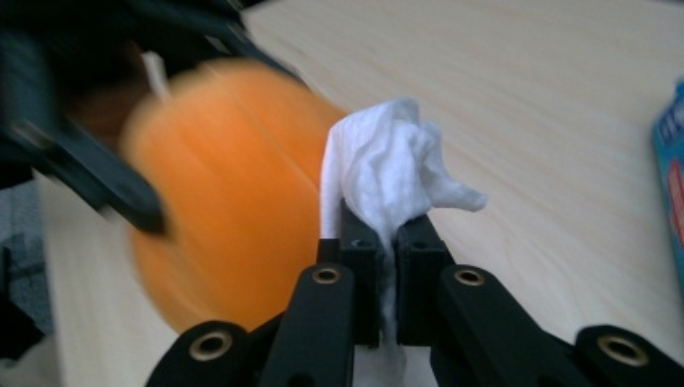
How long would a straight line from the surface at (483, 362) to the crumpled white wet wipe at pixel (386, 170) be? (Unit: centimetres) ~5.2 centimetres
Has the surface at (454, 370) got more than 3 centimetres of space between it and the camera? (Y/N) Y
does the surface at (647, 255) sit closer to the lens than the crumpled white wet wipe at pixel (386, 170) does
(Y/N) N
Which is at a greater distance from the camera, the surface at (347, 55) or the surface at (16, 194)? Looks like the surface at (16, 194).
